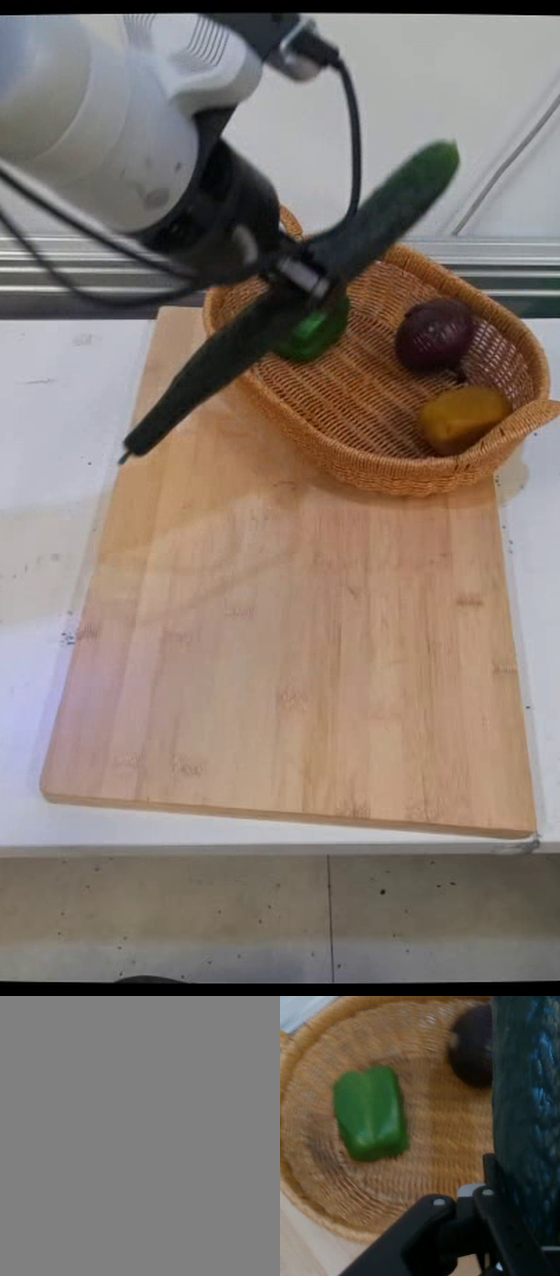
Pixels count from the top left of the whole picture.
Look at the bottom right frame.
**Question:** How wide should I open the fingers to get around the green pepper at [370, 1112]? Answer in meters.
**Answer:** about 0.060 m

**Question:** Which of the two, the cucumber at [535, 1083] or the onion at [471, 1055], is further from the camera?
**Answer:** the onion

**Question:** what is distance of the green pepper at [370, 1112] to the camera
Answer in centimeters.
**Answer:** about 38.8 cm

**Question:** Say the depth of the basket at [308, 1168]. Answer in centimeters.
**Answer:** about 40.7 cm

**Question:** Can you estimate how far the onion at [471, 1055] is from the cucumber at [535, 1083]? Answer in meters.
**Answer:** about 0.260 m

